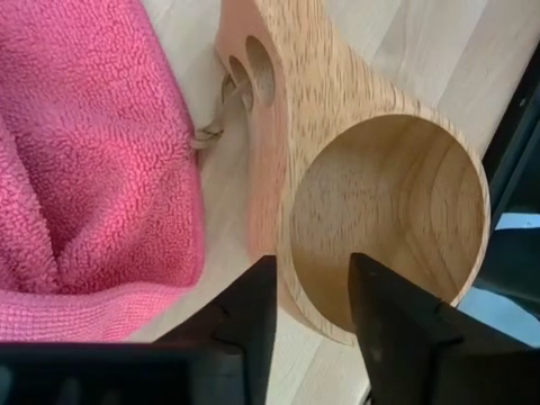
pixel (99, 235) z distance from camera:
0.132 metres
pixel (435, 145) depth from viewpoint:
0.123 metres
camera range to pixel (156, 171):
0.145 metres
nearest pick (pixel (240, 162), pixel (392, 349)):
pixel (392, 349)
